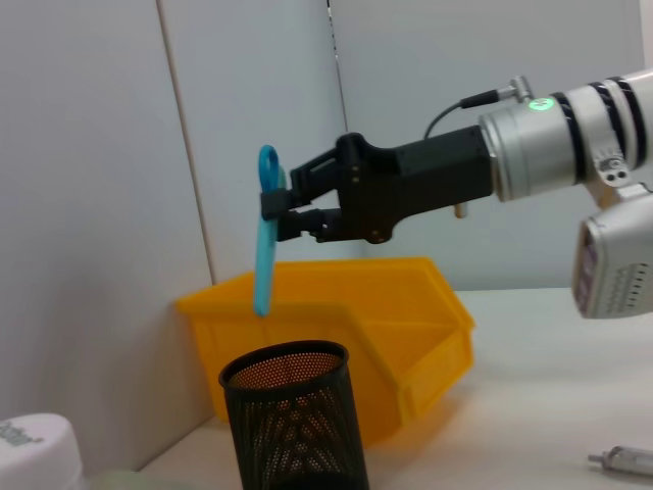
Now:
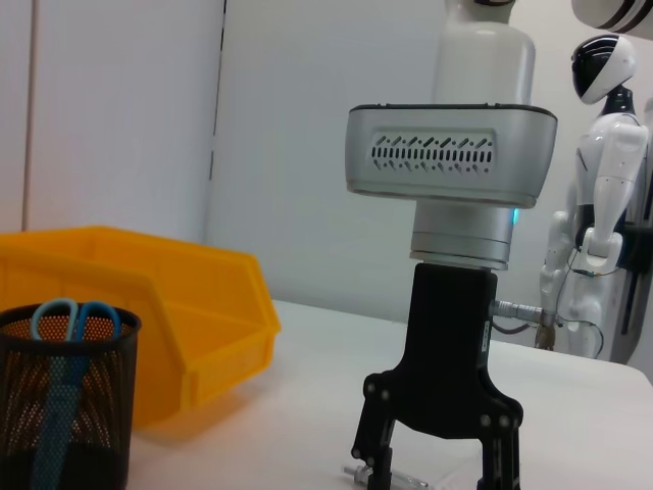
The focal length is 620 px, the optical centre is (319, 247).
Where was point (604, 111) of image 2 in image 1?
out of view
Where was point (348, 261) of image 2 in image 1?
[519, 235]
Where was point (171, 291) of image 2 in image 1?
[357, 309]
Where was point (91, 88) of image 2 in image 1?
[238, 138]
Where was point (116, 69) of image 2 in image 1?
[254, 114]
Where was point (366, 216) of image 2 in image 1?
hidden
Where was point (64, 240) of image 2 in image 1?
[251, 284]
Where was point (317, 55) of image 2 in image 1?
[435, 36]
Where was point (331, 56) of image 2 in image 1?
[449, 33]
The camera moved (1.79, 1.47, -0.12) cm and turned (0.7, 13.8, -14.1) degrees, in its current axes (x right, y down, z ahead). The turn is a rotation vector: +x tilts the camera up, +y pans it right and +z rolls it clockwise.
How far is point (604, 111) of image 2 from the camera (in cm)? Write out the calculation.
Match in image 1: out of view, so can't triangulate
Depth ≈ 202.9 cm
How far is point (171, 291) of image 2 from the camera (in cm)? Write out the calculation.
Match in image 1: (357, 309)
Lens distortion: small
Without the rotation = (357, 309) rotated by (-0.7, -13.8, 14.1) degrees = (190, 307)
Shift in x = 190 − 171 = 19 px
Pixels from centre = 190 − 319 = -129 px
Depth = (focal length × move right − pixels from centre × move ahead) ÷ shift = (620 × 1.79 − (-129) × (-0.12)) ÷ 19 = (1109.8 − 15.48) ÷ 19 = 1094.32 ÷ 19 = 57.6 cm
